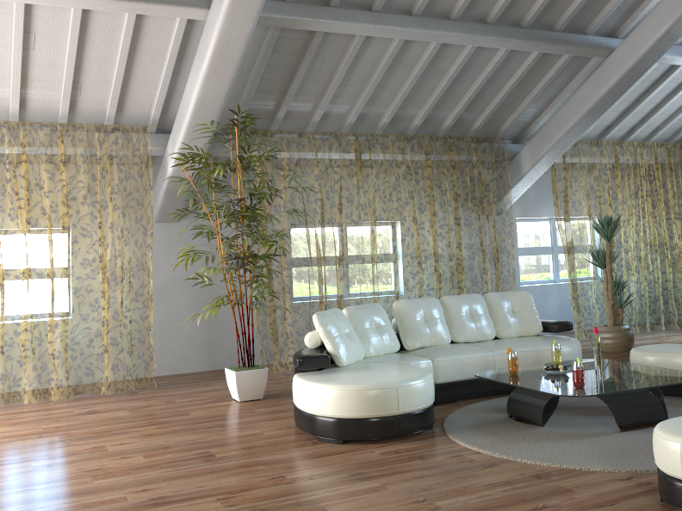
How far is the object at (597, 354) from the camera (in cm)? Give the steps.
Edge pixels: (595, 326), (599, 375)
Physical size ≈ 34.0 cm
Size in the image = √((599 - 595)² + (375 - 326)²) = 49 px
Focal length ≈ 760 px
Distance from the camera = focal length · physical size / size in the image = 760 · 34.0 / 49 = 527.3 cm
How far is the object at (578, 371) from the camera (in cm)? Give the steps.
Edge pixels: (578, 357), (580, 388)
Physical size ≈ 19.5 cm
Size in the image = √((580 - 578)² + (388 - 357)²) = 31 px
Distance from the camera = focal length · physical size / size in the image = 760 · 19.5 / 31 = 478.1 cm
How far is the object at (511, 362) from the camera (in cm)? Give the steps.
Edge pixels: (509, 347), (513, 375)
Physical size ≈ 20.0 cm
Size in the image = √((513 - 509)² + (375 - 347)²) = 28 px
Distance from the camera = focal length · physical size / size in the image = 760 · 20.0 / 28 = 542.9 cm
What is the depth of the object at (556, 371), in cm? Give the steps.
Edge pixels: (543, 370), (572, 370)
Physical size ≈ 19.9 cm
Size in the image = 572 - 543 = 29 px
Distance from the camera = focal length · physical size / size in the image = 760 · 19.9 / 29 = 521.5 cm
